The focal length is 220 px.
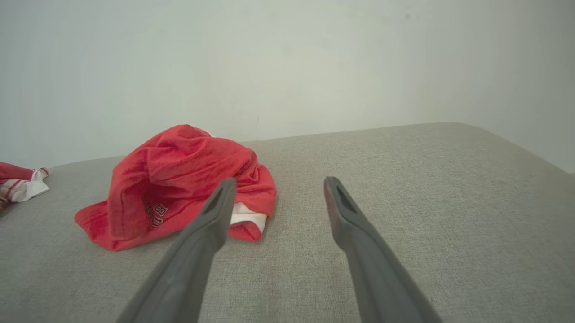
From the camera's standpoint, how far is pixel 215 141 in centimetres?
22.5

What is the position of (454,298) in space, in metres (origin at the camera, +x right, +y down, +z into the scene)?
(0.124, 0.090, 0.158)

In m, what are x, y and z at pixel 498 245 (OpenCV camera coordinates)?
(0.186, 0.059, 0.186)

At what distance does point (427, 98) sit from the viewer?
1.831 feet

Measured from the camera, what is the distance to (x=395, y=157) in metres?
0.33

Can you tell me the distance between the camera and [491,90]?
535 millimetres

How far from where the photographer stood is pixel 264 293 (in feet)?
0.60

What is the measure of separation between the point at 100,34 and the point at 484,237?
85.0cm

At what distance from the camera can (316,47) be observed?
52.2 cm

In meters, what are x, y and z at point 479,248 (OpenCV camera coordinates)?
(0.167, 0.062, 0.186)

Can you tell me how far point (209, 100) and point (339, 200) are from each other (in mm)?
603

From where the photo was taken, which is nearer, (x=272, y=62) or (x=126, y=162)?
(x=126, y=162)

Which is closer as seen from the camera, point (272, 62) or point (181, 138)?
point (181, 138)

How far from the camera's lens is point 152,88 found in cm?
59.0

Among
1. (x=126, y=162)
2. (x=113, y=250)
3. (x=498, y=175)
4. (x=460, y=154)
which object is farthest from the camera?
(x=460, y=154)

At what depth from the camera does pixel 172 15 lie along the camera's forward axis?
0.51 m

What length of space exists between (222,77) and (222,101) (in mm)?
62

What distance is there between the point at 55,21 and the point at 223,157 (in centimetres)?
72.0

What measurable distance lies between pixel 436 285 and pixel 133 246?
295mm

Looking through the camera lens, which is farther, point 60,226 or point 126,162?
point 60,226

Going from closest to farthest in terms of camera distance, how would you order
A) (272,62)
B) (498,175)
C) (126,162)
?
(126,162)
(498,175)
(272,62)

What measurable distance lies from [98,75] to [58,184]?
356 millimetres

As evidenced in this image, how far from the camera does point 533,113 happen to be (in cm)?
55.0
